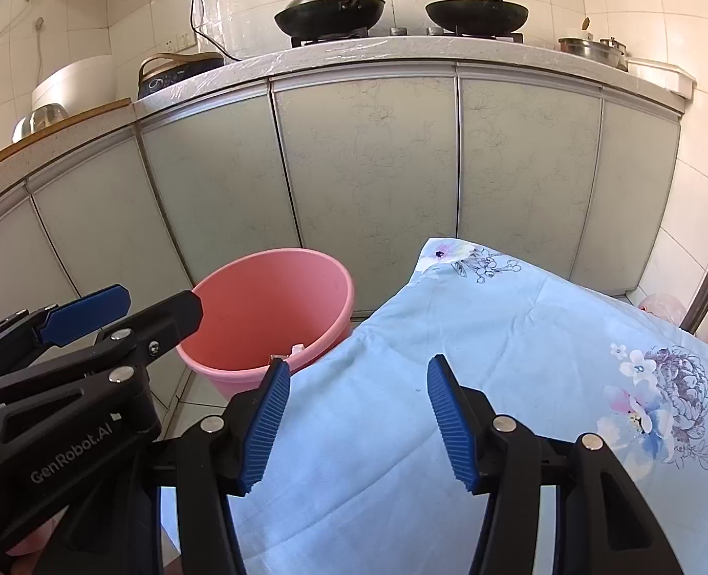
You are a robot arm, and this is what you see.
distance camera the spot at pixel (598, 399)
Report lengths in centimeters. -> 20.8
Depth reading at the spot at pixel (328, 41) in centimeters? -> 69.8
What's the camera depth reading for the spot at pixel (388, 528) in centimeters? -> 16.7
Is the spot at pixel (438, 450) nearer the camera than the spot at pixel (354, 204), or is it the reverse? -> spot at pixel (438, 450)
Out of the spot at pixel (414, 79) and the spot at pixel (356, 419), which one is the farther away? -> spot at pixel (414, 79)
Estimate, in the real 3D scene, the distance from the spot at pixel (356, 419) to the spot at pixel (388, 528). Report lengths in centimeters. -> 9.5
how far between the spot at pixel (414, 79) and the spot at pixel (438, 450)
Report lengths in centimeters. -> 64.6
